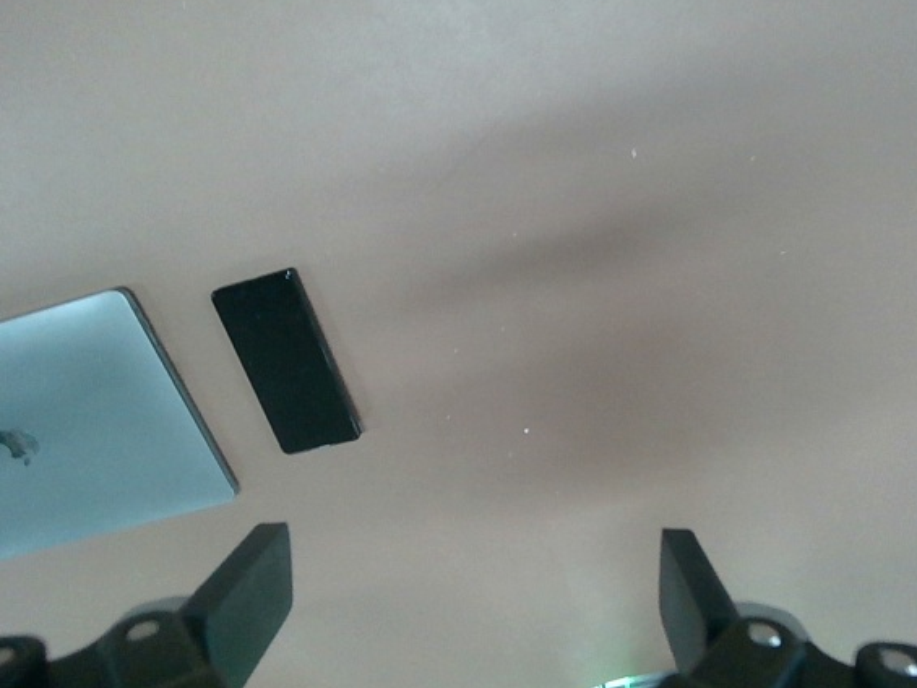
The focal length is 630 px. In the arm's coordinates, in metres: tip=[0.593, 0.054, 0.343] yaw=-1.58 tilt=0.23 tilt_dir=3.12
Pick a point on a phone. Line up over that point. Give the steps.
Phone: at (265, 312)
Spot straight below the gripper: (505, 239)
Offset right in the image ≈ -0.197 m
Offset up in the image ≈ -0.057 m
Image right, in the arm's axes = (cos(yaw), sin(yaw)) = (cos(-1.58), sin(-1.58)) = (-0.009, -1.000)
Image up, in the arm's axes = (-sin(yaw), cos(yaw)) = (1.000, -0.009)
Move = offset right × image right + offset up × image up = -0.197 × (-0.009, -1.000) + (-0.057) × (1.000, -0.009) = (-0.055, 0.198) m
New position = tip + move = (0.593, 0.054) + (-0.055, 0.198) = (0.538, 0.252) m
Distance to move = √((-0.055)² + 0.198²) = 0.205 m
Lined up before the move (within 0.02 m)? 0.205 ≥ 0.02, so no
